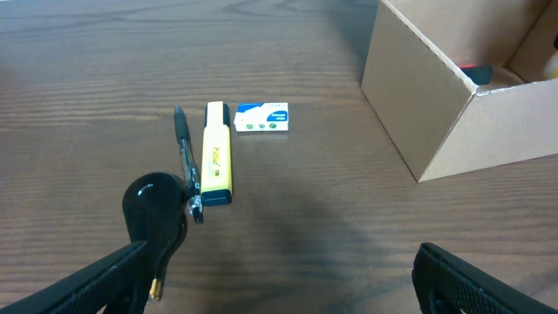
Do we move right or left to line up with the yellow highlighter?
left
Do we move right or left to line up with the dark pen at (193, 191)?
left
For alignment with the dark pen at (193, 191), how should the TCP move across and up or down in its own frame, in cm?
left by 7.2, down by 5.6
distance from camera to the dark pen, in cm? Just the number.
23.3
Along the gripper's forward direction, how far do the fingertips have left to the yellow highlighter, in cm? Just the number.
15.3
